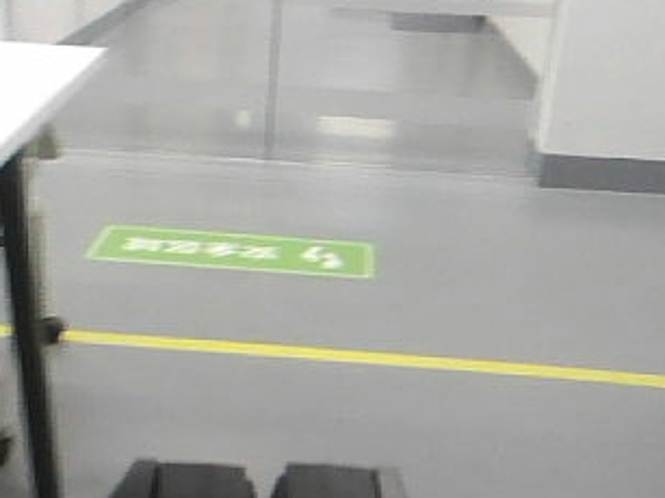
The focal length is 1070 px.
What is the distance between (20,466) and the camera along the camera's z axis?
1815mm

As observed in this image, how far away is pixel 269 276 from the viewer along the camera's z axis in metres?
2.775

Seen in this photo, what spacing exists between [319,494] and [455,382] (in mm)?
2241

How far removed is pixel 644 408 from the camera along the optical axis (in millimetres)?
2276

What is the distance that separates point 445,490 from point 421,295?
0.899 m

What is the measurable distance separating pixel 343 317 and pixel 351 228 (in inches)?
28.26

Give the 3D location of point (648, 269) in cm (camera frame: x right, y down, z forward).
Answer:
(86.5, 6.0, 306.0)

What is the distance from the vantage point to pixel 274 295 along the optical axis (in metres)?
2.660

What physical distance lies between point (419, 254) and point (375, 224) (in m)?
0.290

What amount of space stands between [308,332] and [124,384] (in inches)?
19.27

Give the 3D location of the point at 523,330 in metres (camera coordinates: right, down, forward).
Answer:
(0.450, 0.195, 2.600)

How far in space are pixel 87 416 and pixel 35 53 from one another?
0.735 meters

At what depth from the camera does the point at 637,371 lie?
7.994 ft

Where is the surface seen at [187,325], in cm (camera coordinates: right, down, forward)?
(-33.9, 18.0, 249.1)

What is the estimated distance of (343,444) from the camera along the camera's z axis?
2060mm

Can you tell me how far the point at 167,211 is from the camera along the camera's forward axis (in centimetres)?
331.6

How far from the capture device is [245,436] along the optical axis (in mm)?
1992

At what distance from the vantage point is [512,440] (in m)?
2.094
